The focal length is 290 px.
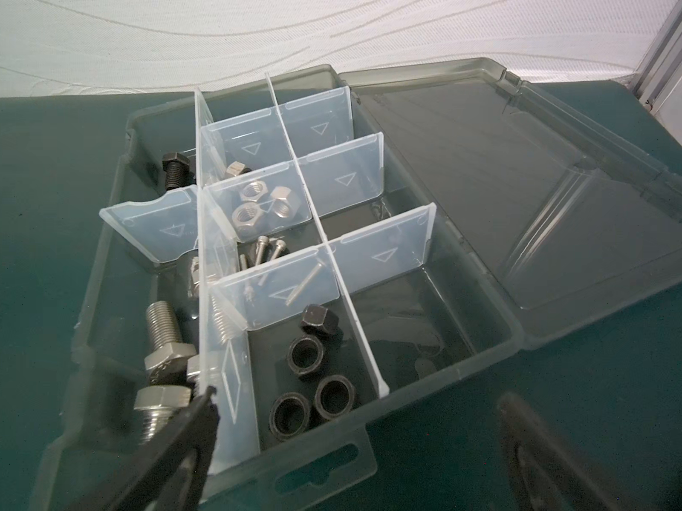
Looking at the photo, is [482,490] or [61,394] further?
[61,394]

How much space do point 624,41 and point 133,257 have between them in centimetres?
54.0

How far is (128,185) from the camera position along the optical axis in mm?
226

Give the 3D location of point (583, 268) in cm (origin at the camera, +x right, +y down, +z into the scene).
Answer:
(16.7, 0.8, 19.0)

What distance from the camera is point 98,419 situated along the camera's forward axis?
0.14 metres

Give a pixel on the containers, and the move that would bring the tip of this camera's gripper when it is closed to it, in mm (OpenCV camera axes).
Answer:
(386,256), offset (26, -47, 82)

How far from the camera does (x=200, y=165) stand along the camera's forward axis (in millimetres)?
202

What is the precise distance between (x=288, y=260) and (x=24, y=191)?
1.140 feet

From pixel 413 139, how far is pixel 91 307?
28.2cm

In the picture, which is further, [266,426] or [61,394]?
[61,394]

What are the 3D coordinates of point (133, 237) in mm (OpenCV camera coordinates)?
(-142, -12, 204)

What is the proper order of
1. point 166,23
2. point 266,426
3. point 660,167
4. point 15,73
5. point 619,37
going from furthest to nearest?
point 15,73
point 166,23
point 619,37
point 660,167
point 266,426

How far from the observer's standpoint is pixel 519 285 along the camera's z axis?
0.618 feet

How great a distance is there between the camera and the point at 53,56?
438 mm

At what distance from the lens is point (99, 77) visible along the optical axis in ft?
1.48

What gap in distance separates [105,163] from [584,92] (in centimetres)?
55.1

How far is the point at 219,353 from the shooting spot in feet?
0.45

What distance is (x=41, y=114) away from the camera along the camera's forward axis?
1.373 ft
